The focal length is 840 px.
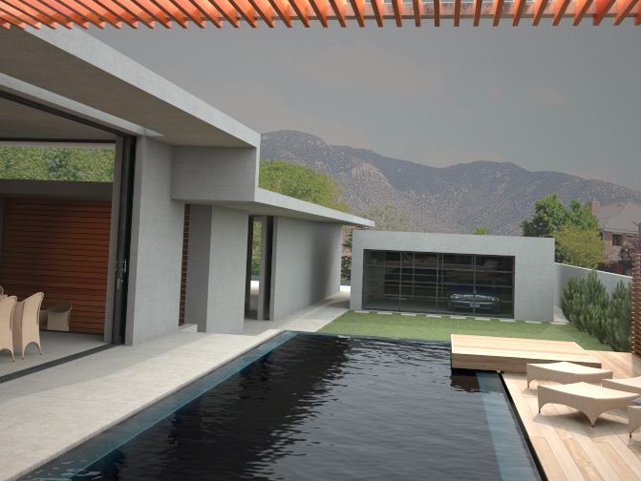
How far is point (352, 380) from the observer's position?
36.2 ft

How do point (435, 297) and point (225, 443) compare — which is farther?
point (435, 297)

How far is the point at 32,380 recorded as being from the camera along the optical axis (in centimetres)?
982

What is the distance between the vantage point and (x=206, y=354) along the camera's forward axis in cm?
1258

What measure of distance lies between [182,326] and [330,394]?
661 cm

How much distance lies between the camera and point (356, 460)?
23.4ft

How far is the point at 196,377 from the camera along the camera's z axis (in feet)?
34.9

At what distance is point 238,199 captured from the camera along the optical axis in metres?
14.3

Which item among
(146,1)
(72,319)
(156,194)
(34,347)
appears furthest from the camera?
(72,319)

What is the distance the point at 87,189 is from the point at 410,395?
7.39 metres

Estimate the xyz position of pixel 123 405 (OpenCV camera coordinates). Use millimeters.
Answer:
(-2018, 1679, 8739)

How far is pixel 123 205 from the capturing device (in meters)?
12.9

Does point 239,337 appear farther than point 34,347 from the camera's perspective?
Yes

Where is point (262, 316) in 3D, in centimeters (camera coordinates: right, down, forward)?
(-167, 214, 2429)

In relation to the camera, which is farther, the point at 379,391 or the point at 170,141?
the point at 170,141

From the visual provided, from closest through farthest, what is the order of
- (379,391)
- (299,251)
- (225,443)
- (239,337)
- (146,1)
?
(146,1), (225,443), (379,391), (239,337), (299,251)

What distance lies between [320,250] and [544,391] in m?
23.6

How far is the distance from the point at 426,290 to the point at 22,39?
24140 mm

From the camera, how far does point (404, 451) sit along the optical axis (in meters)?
7.51

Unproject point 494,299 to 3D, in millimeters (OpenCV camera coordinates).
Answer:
(5875, 1956, 29322)

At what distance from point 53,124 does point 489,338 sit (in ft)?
25.6

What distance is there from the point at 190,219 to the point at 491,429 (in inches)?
393

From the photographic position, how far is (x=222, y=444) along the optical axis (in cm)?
740
